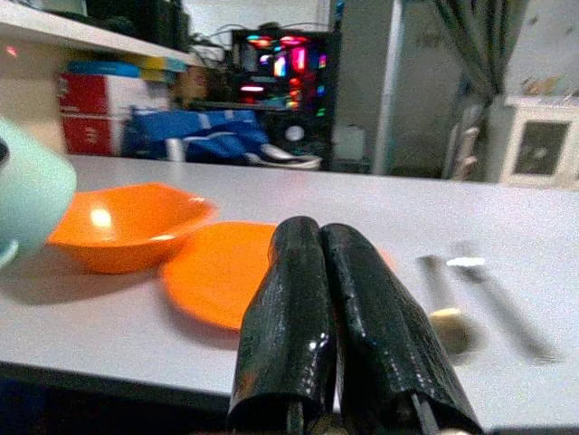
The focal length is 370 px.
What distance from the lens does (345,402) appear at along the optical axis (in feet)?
0.204

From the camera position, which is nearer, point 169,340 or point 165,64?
point 169,340

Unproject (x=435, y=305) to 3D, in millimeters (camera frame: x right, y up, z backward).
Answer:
(127, -79, -317)

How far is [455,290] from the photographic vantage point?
1.129 feet

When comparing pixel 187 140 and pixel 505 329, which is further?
pixel 187 140

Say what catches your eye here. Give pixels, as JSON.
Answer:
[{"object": "plate", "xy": [216, 272]}, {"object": "white cabinet", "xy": [543, 144]}]

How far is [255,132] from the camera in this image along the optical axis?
0.925 metres

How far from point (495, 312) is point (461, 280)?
0.181 ft

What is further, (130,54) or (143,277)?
(130,54)

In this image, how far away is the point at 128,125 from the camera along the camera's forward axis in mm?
976

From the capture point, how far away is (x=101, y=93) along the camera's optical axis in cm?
91.0

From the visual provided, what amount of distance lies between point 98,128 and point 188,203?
0.676 m

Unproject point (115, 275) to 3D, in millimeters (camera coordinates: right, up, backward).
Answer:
(-171, -59, -360)

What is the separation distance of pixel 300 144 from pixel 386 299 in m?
1.053

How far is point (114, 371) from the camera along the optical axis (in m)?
0.245

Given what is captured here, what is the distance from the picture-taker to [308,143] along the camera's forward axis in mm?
1101

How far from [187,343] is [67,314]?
114 millimetres

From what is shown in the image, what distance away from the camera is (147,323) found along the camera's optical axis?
291 mm
